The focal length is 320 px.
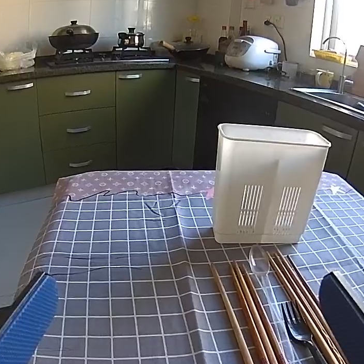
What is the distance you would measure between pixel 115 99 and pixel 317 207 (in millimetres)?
1529

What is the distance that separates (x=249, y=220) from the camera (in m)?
0.421

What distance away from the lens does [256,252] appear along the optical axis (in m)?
0.425

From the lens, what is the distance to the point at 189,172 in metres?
0.646

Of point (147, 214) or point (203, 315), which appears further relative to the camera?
point (147, 214)

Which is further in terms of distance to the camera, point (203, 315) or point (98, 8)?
point (98, 8)

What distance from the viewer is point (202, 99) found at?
173.9 centimetres

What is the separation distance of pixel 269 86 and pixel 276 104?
0.318ft

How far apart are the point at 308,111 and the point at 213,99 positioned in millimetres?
644

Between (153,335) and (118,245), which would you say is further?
(118,245)

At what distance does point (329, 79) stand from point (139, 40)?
124.0 cm

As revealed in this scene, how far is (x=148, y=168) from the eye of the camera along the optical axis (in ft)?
7.122

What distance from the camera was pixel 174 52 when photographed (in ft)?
6.751

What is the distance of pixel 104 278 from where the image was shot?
36.7cm

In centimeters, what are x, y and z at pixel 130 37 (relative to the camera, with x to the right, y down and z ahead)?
(-34.2, -96.2, 193.3)

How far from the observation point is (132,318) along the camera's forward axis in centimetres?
31.4

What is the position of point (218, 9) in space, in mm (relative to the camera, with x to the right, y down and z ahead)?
(268, -1297, 2136)

